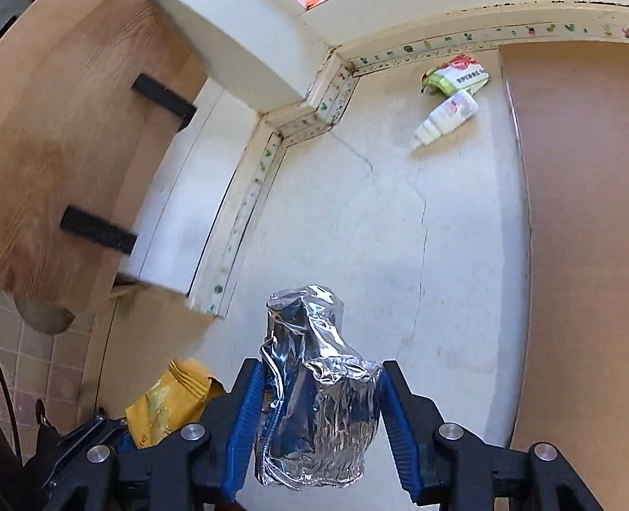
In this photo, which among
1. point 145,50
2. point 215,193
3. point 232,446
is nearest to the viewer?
point 232,446

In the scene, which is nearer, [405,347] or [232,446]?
[232,446]

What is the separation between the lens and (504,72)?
10.33 inches

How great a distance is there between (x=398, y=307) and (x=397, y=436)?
18.4cm

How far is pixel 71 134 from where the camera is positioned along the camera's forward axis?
23.2 centimetres

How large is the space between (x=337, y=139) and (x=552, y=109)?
25.4 centimetres

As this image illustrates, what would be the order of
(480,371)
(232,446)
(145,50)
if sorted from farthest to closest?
1. (145,50)
2. (480,371)
3. (232,446)

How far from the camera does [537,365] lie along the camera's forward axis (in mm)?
168

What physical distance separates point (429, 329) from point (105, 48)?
1.314ft

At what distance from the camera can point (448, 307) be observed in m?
0.229

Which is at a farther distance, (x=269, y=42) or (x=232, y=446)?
(x=269, y=42)

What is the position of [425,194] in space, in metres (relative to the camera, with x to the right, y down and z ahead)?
(0.099, -0.055, 0.278)

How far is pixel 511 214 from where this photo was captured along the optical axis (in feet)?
0.726

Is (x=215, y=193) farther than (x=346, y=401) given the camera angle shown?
Yes

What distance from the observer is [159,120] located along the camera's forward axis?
32.4cm

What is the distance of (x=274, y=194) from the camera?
436 mm

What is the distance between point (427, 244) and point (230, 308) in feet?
0.873

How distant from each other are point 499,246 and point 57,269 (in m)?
0.393

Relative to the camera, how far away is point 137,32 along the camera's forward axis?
0.837 ft

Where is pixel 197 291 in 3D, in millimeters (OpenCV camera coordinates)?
(-150, 44, 399)

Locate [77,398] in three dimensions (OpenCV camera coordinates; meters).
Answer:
(-0.679, 0.389, 0.686)

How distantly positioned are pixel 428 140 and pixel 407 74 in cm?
13.4

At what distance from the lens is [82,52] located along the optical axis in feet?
0.688
